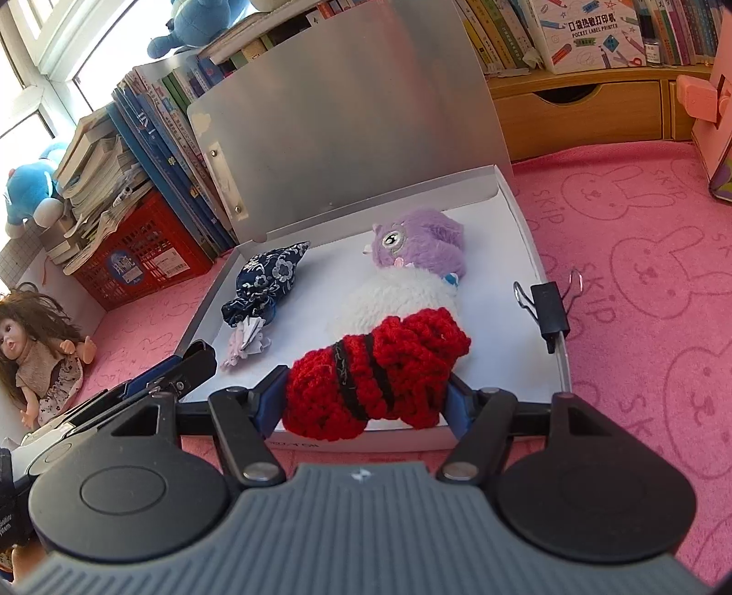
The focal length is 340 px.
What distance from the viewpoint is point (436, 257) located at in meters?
0.22

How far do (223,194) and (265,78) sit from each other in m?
0.14

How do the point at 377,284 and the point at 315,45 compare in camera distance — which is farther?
the point at 315,45

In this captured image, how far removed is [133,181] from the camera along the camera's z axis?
0.35 meters

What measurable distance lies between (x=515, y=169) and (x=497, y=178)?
0.06 metres

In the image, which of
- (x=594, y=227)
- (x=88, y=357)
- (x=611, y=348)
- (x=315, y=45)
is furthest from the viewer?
(x=88, y=357)

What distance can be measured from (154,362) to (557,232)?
43.8cm

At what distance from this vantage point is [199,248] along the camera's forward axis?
17.44 inches

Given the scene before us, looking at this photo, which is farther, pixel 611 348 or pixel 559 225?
pixel 559 225

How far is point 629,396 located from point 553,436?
0.12 metres

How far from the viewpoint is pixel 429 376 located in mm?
112

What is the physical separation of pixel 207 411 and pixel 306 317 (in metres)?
0.20

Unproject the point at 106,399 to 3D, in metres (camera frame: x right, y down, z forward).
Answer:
(-0.175, 0.074, 0.177)

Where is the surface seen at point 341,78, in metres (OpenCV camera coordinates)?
(-0.020, -0.199, 0.276)

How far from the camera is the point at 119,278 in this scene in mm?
513

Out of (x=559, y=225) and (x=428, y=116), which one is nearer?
(x=559, y=225)

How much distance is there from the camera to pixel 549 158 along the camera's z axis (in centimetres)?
28.3

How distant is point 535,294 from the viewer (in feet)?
0.53

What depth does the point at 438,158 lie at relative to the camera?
0.961 feet

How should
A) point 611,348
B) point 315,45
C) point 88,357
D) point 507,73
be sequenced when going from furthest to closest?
point 88,357
point 507,73
point 315,45
point 611,348

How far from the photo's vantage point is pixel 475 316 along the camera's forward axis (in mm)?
210

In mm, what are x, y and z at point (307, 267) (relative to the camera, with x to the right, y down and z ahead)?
(-54, -23, 335)

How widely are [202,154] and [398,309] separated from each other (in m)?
0.33
